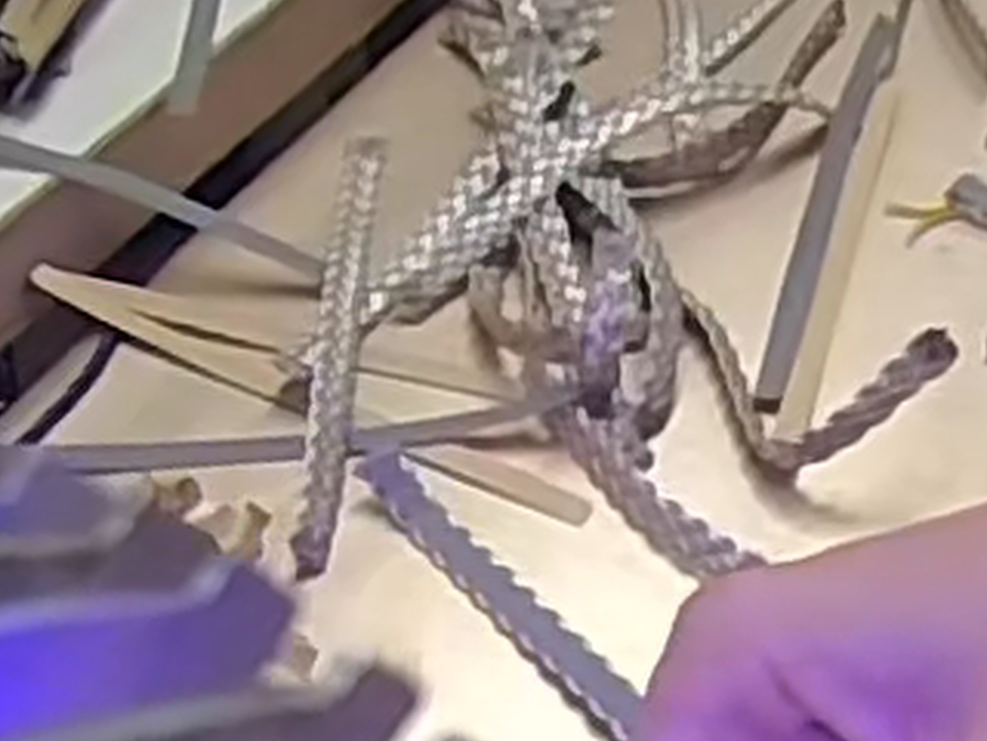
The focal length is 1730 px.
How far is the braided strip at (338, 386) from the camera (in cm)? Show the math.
Opposite edges: (360, 139), (305, 583)
Real size ≈ 13.4 cm
Apparent size = √((360 − 305)² + (583 − 139)²) = 447 px
Depth = focal length × real size / apparent size = 1730 × 13.4 / 447 = 51.9 cm
